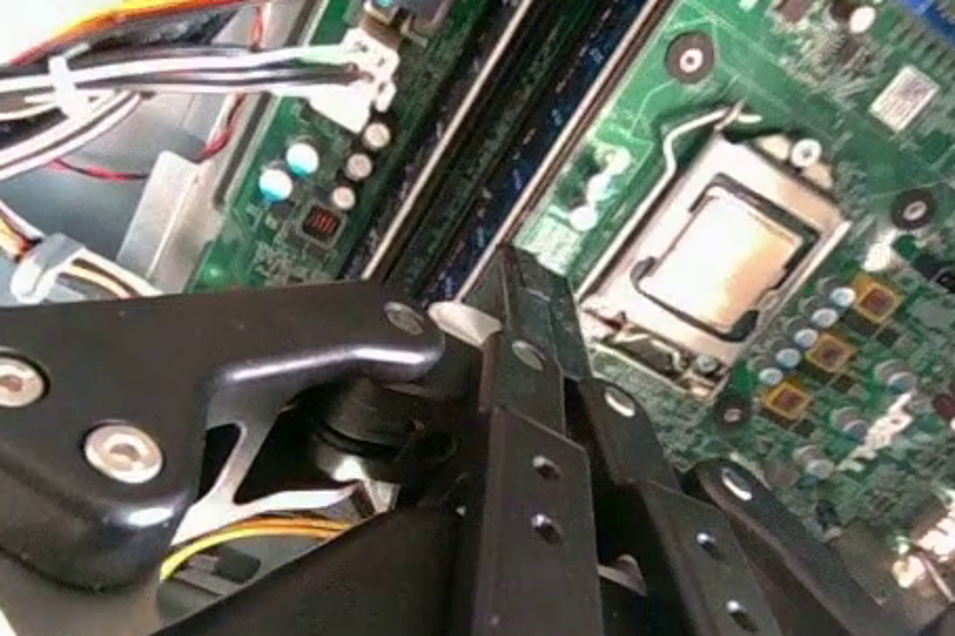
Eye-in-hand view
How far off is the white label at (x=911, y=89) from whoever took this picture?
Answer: ~20.2 cm
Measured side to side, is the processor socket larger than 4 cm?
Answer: yep
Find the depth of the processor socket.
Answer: ~21.5 cm
